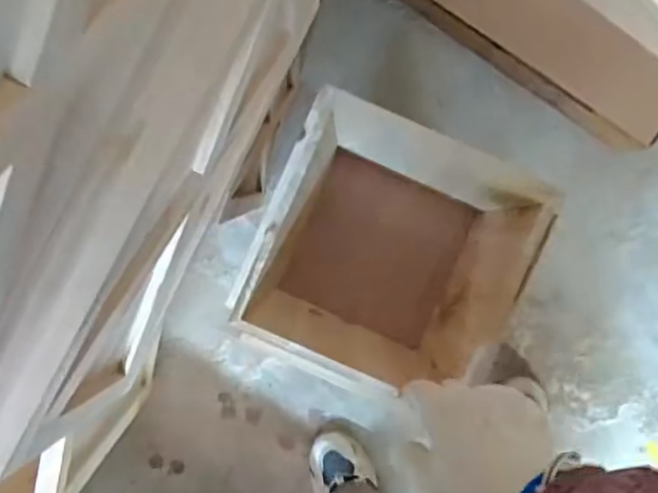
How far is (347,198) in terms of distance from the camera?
0.733 meters

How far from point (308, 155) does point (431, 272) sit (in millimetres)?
263

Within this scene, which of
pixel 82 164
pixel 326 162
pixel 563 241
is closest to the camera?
pixel 82 164

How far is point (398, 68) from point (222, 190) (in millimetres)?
510

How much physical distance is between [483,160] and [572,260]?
0.408 meters

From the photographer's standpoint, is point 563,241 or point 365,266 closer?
point 365,266

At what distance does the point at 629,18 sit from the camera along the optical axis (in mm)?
796

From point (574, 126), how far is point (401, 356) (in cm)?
44.1

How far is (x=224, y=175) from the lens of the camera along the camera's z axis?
0.531m

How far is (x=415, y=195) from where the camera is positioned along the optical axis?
73.6 centimetres

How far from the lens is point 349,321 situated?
769 millimetres

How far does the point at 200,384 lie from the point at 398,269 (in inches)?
15.01

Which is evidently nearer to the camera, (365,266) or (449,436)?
(449,436)

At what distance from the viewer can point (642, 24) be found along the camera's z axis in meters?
0.790

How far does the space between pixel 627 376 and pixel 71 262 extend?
87.0cm

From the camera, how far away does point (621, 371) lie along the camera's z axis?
95.1cm

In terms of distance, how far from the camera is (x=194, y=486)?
97.1 cm

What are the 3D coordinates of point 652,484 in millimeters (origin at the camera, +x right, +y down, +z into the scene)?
(160, 117, 314)

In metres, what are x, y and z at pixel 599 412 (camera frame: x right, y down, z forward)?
(0.404, 0.249, 0.951)

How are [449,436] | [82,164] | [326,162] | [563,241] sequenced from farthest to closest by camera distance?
[563,241] > [326,162] > [449,436] > [82,164]

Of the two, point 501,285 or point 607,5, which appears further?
point 607,5

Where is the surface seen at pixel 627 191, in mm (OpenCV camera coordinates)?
(425, -79, 906)

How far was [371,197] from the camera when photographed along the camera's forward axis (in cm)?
73.5
